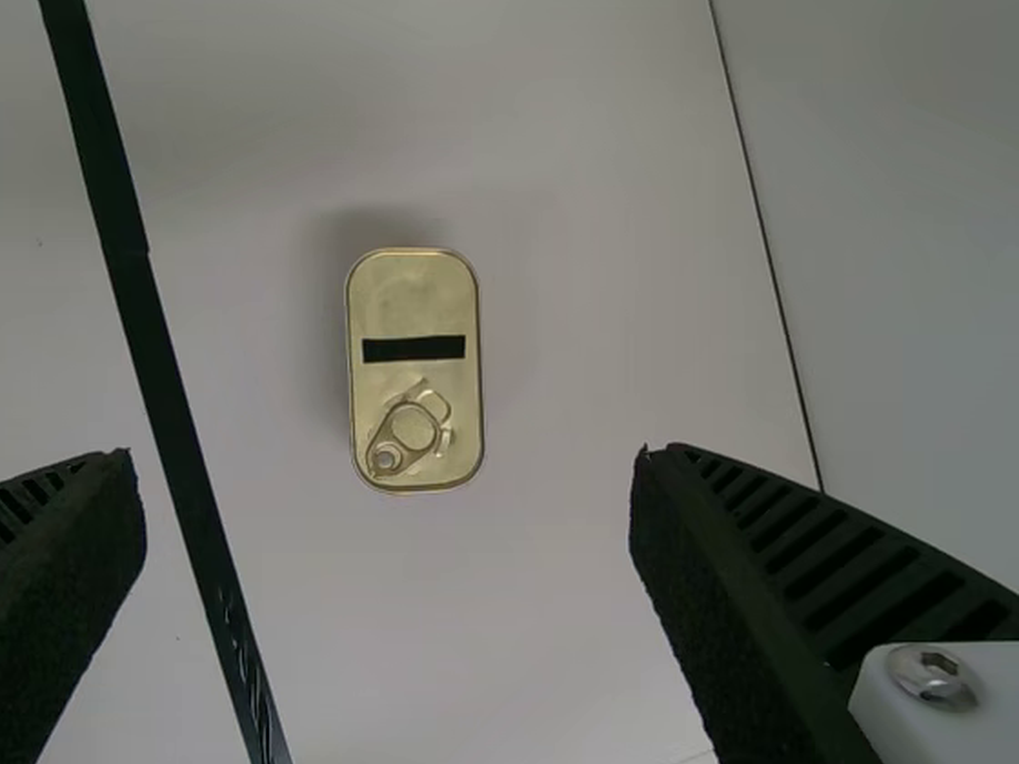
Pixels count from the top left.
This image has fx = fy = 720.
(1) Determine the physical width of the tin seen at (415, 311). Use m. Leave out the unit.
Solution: 0.056
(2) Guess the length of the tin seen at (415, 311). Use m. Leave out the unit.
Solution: 0.101
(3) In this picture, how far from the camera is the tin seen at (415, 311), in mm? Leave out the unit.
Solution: 298
